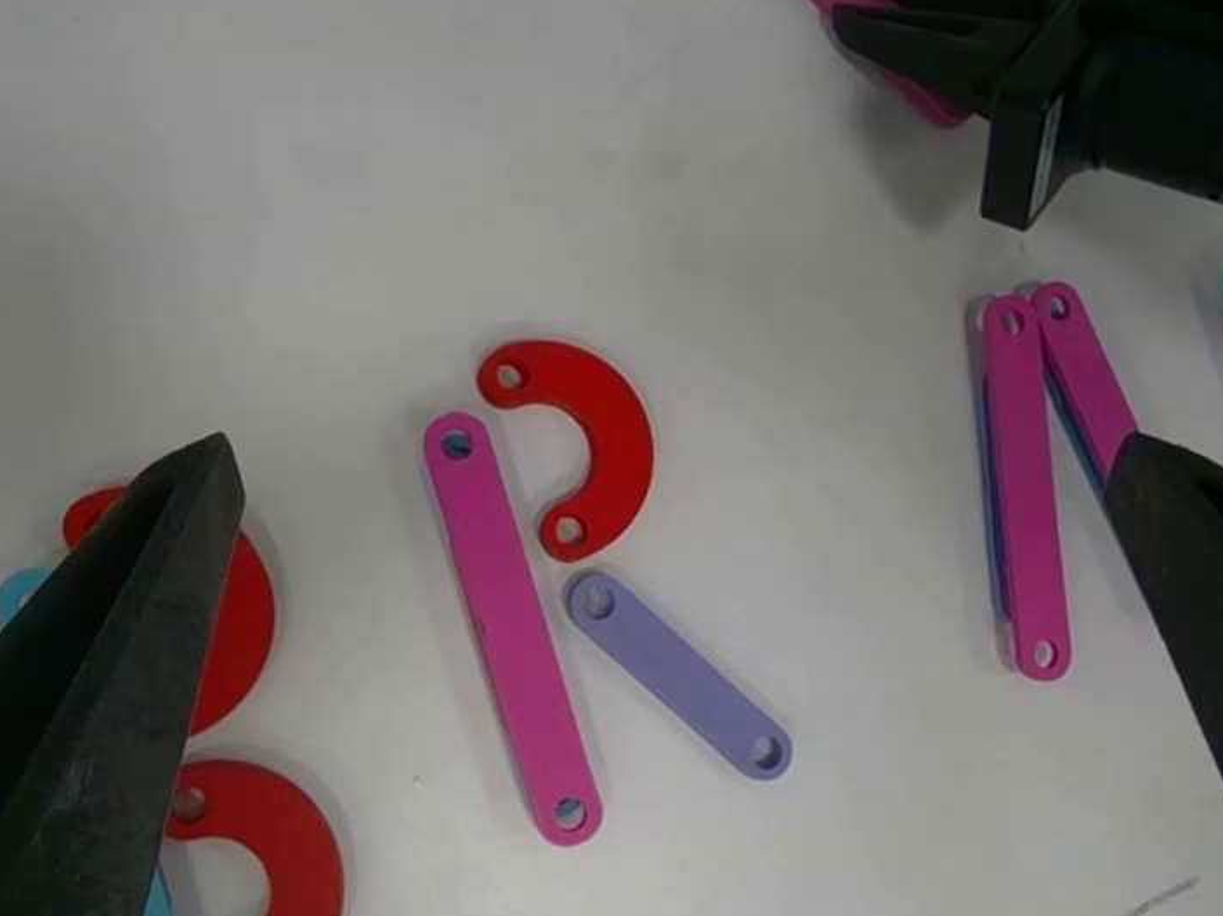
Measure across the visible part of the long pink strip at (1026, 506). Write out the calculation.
Actual span: about 13.0 cm
Edge pixels: (1003, 297), (1045, 678)
Span in the image = sqrt((1045 - 1003)^2 + (678 - 297)^2) = 383 px
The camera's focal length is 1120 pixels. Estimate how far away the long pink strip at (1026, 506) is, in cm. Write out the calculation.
Distance from the camera = focal length * actual span / span in the image = 1120 * 13.0 / 383 = 38.0 cm
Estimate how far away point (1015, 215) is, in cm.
33.7
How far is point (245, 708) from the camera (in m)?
0.318
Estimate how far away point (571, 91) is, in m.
0.362
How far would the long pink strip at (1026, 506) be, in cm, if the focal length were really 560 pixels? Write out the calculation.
Distance from the camera = focal length * actual span / span in the image = 560 * 13.0 / 383 = 19.0 cm
